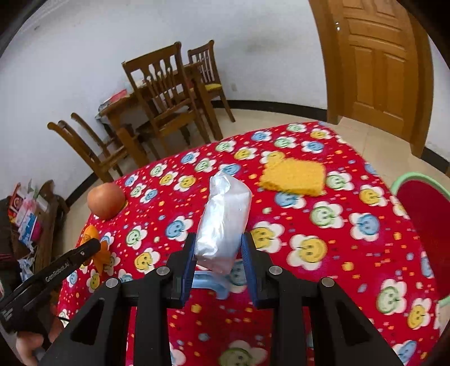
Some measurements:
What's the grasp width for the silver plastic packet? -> 3.0 cm
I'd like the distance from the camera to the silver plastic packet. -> 10.6 cm
